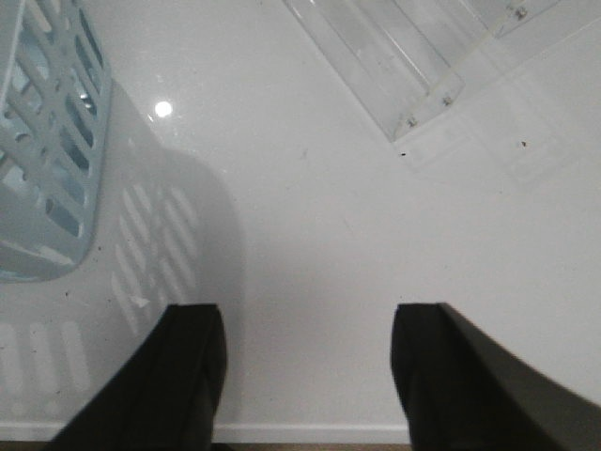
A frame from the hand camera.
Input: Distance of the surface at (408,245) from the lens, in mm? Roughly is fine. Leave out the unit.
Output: 310
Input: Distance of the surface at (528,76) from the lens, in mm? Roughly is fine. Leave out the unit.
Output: 354
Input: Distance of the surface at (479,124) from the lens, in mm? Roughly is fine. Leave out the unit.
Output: 340
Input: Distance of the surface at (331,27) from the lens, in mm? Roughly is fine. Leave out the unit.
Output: 364
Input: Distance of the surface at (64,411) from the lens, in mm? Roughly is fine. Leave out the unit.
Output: 274
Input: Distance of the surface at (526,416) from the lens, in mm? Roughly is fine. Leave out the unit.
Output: 71
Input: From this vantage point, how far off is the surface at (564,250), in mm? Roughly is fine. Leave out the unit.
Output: 312
